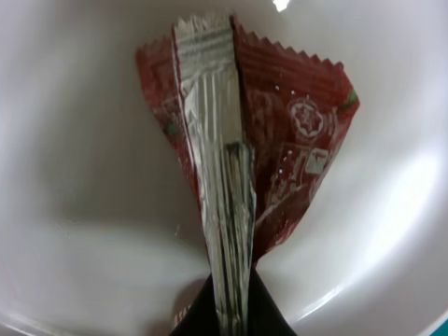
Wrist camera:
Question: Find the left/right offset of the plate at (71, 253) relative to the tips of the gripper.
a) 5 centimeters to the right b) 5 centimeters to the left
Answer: b)

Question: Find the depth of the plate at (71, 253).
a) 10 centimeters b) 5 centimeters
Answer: a)

